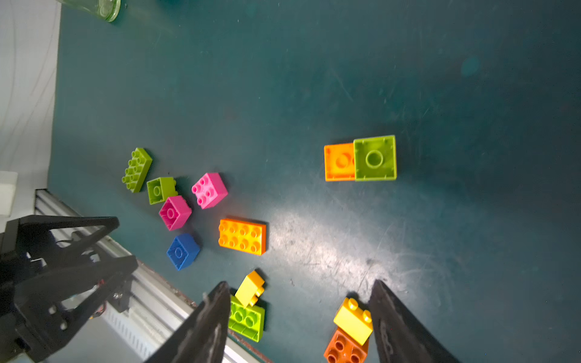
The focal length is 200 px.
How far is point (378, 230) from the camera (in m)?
0.195
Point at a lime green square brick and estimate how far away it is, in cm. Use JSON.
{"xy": [162, 185], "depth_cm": 29.0}
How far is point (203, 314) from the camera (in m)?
0.081
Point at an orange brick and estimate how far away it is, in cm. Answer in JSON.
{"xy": [243, 236], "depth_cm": 24.8}
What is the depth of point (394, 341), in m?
0.078
